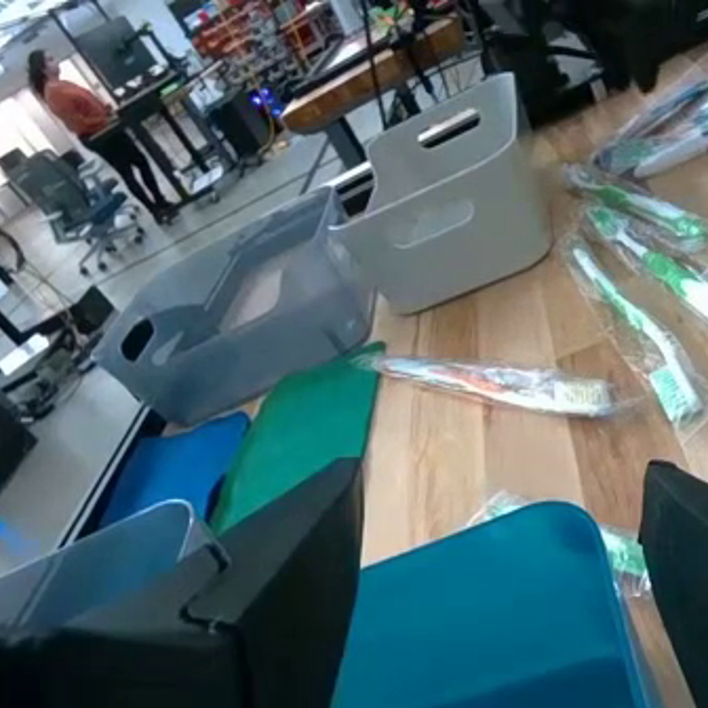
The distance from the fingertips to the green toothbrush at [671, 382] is 22.1 centimetres.
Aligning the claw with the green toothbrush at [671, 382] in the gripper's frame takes 9.0 centimetres to the right and 4.9 centimetres down.
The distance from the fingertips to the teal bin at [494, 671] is 14.7 centimetres.
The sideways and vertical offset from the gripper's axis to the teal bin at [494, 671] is 0.5 centimetres to the right and 11.7 centimetres down.
